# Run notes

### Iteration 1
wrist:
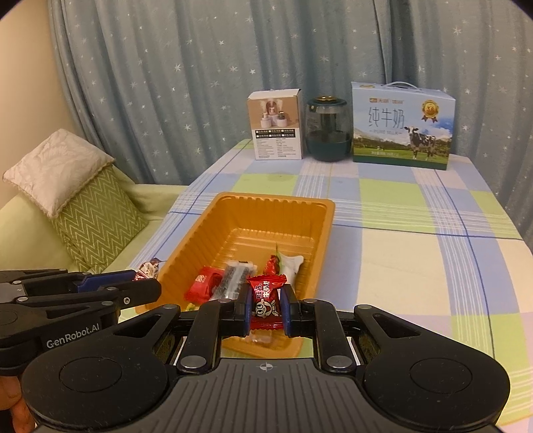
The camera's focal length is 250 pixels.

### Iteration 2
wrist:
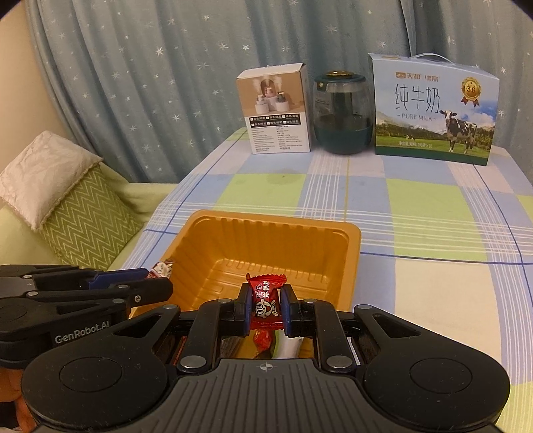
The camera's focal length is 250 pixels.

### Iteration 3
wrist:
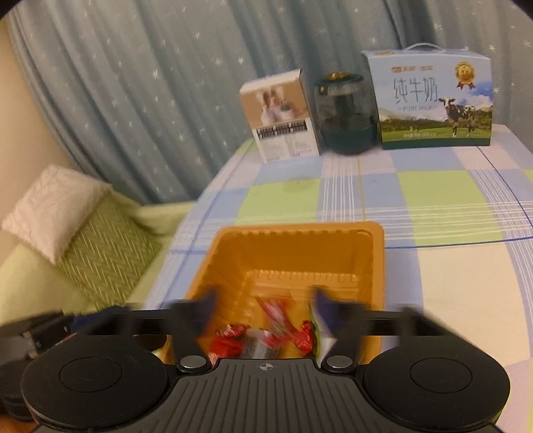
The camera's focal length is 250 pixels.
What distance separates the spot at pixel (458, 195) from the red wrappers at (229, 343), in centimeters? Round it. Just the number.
40

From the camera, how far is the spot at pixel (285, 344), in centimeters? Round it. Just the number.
26

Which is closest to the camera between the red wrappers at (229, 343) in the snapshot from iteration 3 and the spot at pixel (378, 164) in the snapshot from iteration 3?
red wrappers at (229, 343) in the snapshot from iteration 3

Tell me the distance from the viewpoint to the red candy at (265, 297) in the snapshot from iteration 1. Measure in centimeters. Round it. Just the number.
14

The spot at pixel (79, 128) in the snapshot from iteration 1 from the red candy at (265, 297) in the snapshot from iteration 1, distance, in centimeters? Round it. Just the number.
157

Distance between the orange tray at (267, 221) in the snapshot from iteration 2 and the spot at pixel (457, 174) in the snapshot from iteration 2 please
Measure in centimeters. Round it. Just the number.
39

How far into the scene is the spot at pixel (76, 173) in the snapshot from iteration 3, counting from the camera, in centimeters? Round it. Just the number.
86

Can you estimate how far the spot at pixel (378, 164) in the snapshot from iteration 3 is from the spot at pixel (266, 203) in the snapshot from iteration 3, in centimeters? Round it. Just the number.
23

